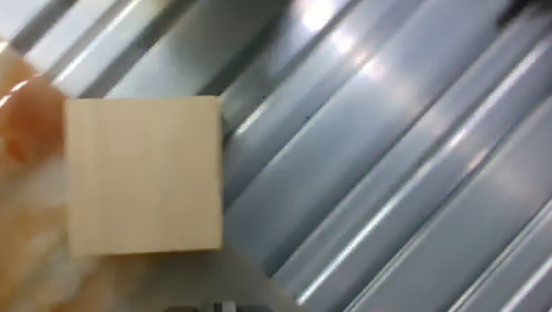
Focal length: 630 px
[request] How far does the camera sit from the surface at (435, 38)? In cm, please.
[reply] Estimated at 31.5 cm.
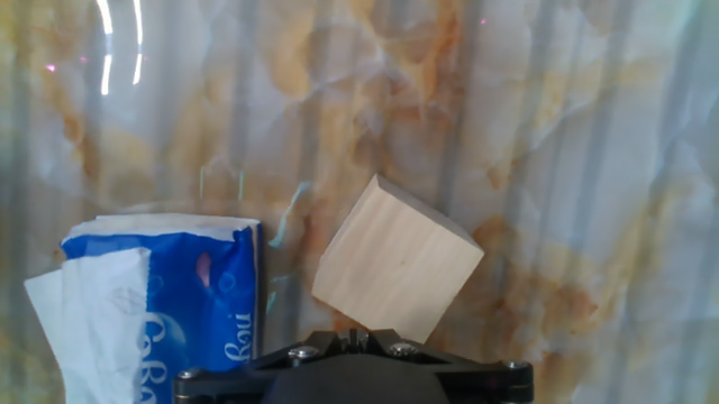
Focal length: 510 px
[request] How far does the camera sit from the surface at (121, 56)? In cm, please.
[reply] Estimated at 27.5 cm.
